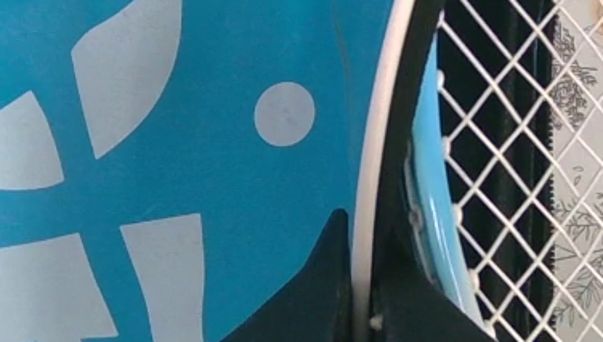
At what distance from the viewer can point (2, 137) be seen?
21.0cm

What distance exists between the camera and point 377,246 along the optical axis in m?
0.113

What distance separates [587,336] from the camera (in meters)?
0.309

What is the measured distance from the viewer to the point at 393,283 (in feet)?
0.339

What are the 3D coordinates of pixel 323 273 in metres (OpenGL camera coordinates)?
(0.004, -0.016, -0.108)

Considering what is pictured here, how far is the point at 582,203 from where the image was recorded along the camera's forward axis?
12.41 inches

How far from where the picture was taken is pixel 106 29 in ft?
0.711

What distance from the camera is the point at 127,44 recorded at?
0.712ft

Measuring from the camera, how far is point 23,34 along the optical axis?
0.700 feet

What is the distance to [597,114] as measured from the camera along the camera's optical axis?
32.0 centimetres

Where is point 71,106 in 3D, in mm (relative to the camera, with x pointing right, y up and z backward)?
(-68, 20, -215)
